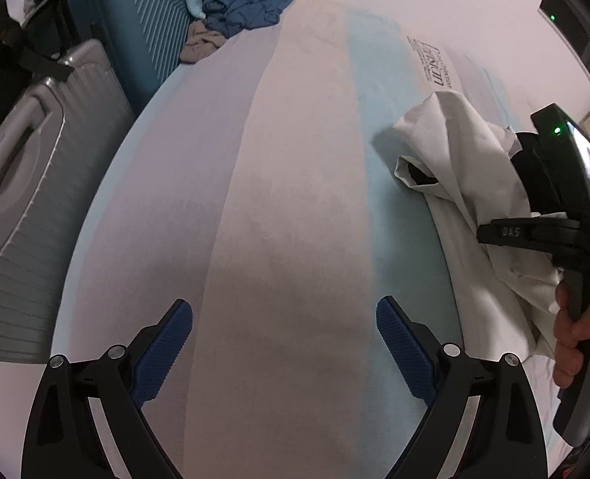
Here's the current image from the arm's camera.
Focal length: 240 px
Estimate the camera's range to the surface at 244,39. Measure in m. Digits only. 0.368
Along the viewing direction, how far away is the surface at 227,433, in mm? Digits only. 146
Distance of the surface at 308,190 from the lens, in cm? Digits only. 24.5
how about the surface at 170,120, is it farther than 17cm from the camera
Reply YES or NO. YES
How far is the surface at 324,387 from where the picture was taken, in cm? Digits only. 17.3
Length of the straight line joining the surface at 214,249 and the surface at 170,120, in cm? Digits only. 20.5
